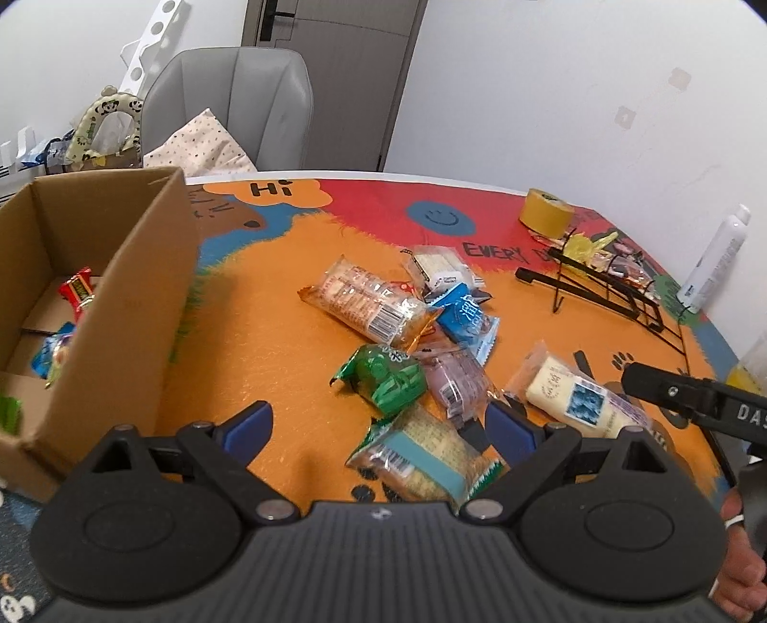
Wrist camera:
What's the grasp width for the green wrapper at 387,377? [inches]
Approx. 1.8 inches.
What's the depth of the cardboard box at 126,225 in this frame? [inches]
Approx. 8.5 inches.
